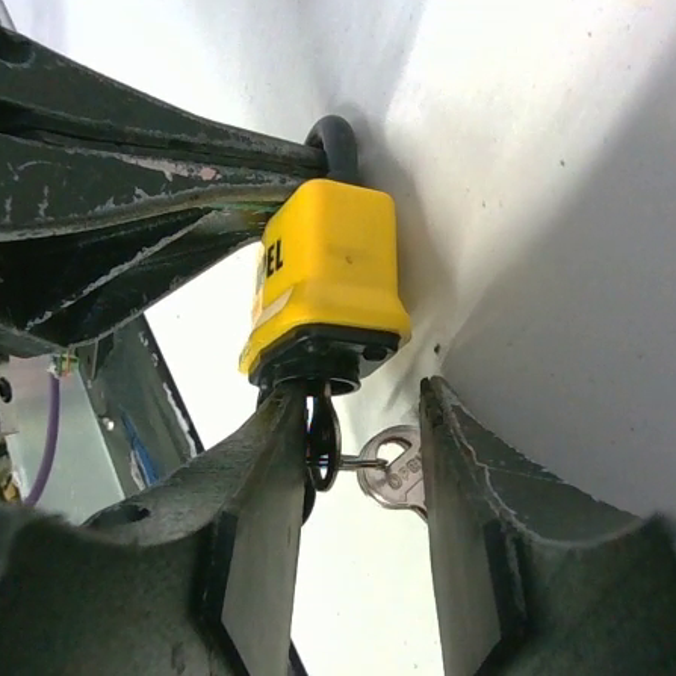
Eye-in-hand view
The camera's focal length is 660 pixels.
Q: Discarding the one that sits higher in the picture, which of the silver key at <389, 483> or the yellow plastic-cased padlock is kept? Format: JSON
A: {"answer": "the silver key"}
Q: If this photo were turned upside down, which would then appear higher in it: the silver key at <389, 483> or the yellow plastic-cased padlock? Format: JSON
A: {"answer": "the silver key"}
